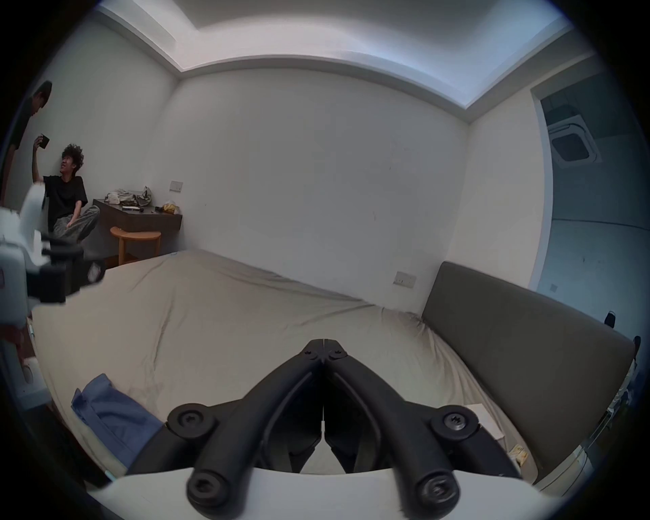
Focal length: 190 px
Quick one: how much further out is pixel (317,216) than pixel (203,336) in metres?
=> 0.82
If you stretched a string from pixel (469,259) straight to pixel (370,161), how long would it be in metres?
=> 1.01
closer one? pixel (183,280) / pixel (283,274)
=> pixel (183,280)
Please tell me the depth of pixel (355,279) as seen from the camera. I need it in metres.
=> 1.44
